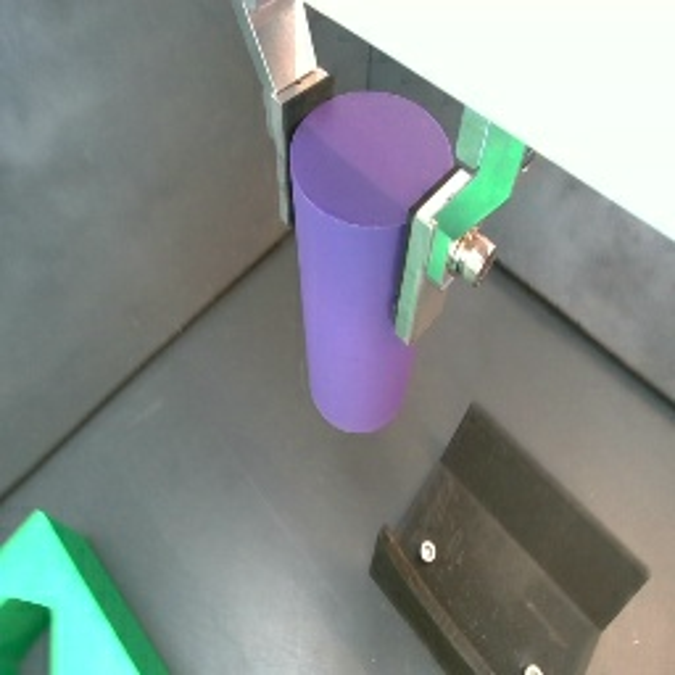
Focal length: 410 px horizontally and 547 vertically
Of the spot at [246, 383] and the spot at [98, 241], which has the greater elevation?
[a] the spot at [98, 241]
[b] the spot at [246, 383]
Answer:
a
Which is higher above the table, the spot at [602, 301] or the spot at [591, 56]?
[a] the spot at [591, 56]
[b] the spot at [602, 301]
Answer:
a
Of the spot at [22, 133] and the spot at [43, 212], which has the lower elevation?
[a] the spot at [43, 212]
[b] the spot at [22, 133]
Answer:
a
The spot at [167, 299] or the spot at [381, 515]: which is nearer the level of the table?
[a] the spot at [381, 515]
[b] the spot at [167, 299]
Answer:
a
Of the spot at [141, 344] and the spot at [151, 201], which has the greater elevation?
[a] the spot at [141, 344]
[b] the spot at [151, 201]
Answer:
b
